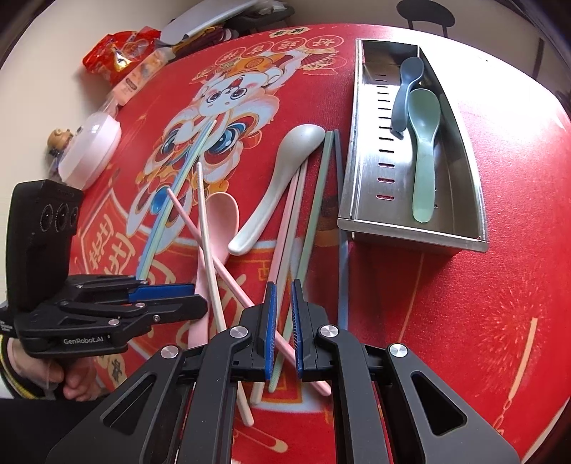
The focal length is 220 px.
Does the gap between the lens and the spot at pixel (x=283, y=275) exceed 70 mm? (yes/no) yes
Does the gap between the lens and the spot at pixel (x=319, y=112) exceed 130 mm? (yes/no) yes
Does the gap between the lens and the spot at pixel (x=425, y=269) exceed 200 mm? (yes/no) no
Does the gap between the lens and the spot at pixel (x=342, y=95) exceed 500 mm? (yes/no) no
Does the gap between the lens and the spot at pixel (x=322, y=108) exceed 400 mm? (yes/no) no
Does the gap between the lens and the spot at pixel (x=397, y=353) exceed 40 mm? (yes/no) yes
